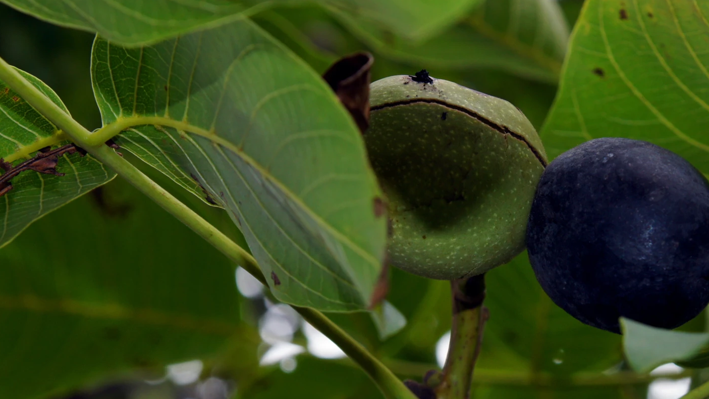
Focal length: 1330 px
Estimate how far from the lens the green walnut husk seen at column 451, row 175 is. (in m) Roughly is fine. 0.30 meters
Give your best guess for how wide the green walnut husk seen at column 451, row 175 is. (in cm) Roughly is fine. 5 centimeters
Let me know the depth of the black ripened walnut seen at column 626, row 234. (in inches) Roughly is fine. 11 inches
